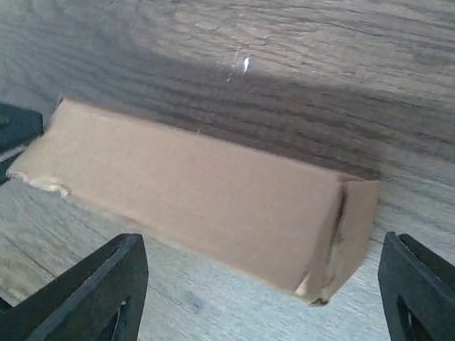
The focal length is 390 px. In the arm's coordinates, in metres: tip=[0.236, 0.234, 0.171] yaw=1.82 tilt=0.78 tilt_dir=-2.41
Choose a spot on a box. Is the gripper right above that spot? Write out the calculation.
Box: pixel (286, 221)
Where the gripper would land: (326, 240)
Error right in the image: about -0.014 m
Error up in the image: about 0.007 m
Image right, in the arm's axes = (cos(yaw), sin(yaw)) = (cos(1.82), sin(1.82)) = (-0.247, 0.969)
Image up, in the arm's axes = (-sin(yaw), cos(yaw)) = (-0.969, -0.247)
Move = error right * image right + error up * image up = -0.014 * (-0.247, 0.969) + 0.007 * (-0.969, -0.247) = (-0.003, -0.015) m
Goal = tip + move = (0.236, 0.234) + (-0.003, -0.015) = (0.233, 0.219) m
Distance to move = sqrt((-0.003)^2 + (-0.015)^2) = 0.015 m
Lined up (within 0.02 m)? 0.015 < 0.02, so yes
